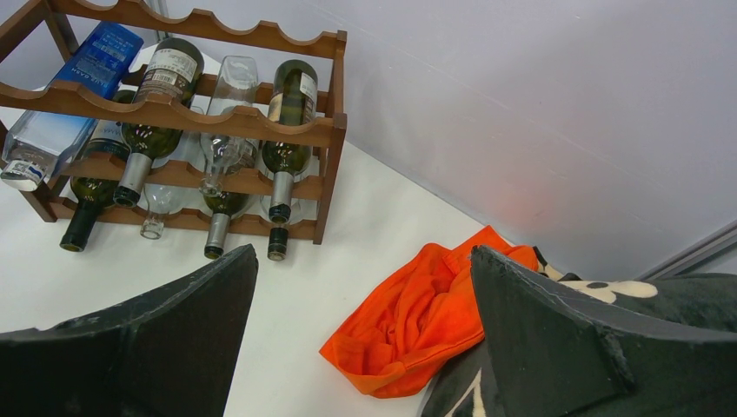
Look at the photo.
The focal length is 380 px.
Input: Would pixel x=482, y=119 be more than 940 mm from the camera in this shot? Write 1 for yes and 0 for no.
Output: 0
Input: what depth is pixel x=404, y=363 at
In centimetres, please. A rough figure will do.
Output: Looks like 45 cm.
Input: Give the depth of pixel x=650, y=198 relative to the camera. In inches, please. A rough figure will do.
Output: Looks like 23 in.
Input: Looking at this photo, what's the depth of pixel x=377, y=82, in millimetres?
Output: Its depth is about 720 mm.
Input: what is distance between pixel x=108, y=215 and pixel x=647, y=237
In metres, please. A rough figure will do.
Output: Roughly 0.87 m in a straight line.
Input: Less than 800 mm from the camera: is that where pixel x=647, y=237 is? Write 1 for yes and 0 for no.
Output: 1
